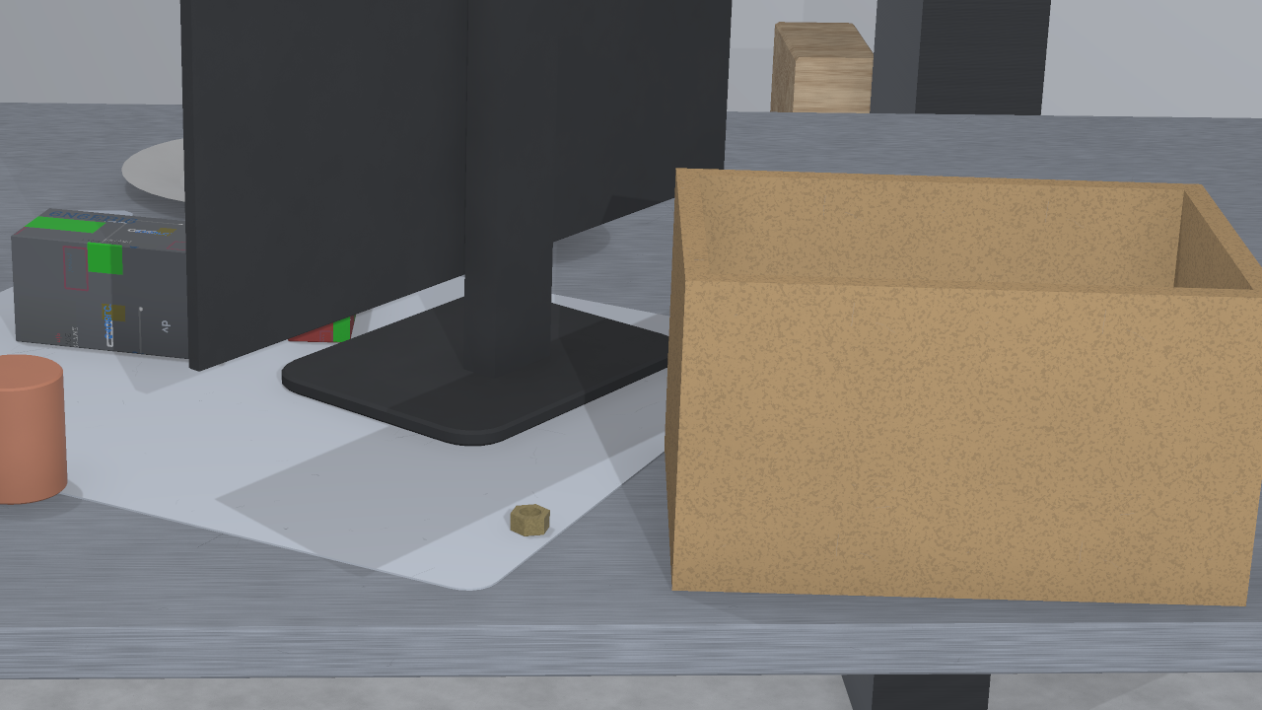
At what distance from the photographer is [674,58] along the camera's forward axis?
5.845 feet

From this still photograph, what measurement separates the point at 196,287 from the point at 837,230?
36.1 centimetres

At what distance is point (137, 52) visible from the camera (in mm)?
5011

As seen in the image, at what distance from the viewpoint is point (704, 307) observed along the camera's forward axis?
1.35 metres

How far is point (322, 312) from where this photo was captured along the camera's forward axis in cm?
155.3

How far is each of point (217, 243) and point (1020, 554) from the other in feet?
1.52

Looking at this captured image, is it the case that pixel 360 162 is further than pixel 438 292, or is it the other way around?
pixel 438 292

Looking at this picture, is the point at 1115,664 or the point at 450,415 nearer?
the point at 1115,664

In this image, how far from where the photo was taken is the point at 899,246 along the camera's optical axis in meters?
1.54

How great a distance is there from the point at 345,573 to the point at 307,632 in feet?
0.22

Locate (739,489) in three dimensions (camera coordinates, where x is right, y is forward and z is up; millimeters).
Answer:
(56, 1385, -69)

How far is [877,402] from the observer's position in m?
1.37

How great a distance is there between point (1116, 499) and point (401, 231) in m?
0.46

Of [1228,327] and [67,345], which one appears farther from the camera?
[67,345]

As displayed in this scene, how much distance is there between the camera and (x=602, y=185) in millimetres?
1749

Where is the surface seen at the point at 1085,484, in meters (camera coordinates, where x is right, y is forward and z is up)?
(0.233, 1.385, -0.067)

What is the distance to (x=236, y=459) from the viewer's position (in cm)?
155.0
